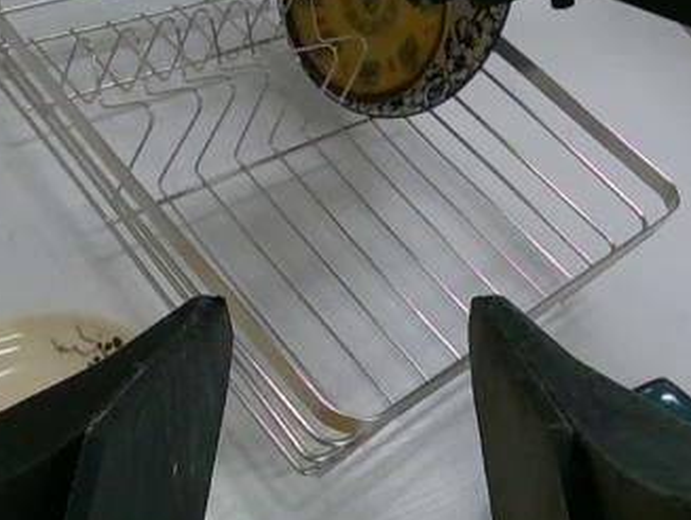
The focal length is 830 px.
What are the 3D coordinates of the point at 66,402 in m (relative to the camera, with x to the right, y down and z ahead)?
(-0.032, 0.016, 0.096)

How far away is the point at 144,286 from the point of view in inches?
19.78

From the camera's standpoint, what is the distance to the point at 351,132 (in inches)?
25.34

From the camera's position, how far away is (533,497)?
3.63 inches

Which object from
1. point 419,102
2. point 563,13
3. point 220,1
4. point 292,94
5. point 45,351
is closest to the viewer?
point 45,351

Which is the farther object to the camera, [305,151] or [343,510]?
[305,151]

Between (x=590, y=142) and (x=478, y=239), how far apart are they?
0.190 metres

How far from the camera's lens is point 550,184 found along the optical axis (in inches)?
26.21

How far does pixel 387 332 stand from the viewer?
53.2 centimetres

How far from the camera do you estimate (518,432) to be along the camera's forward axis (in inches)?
4.02

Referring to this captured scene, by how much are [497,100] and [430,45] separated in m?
0.183

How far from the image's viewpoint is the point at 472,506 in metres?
0.473

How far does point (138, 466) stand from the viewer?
9.7 centimetres

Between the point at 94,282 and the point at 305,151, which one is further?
the point at 305,151

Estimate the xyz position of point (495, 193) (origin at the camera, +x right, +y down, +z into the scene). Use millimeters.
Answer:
(118, -52, 643)

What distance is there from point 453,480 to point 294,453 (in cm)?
9.3

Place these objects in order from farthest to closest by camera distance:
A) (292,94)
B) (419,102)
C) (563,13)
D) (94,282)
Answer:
(563,13) → (292,94) → (419,102) → (94,282)

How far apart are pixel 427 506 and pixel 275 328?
0.451ft

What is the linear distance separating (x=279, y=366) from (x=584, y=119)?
32.6 centimetres

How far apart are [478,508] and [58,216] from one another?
30.8 centimetres

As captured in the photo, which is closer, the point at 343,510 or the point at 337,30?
the point at 343,510

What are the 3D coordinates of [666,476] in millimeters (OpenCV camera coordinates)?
(26, 18, 67)

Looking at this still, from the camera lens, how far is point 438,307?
55.6 centimetres
